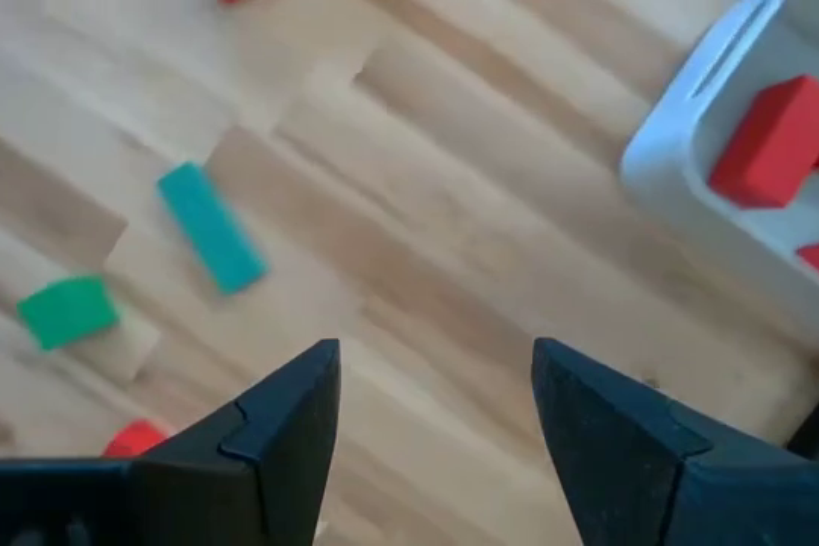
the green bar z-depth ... 11 inches
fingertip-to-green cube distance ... 9 inches
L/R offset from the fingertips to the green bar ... Left: 4 inches
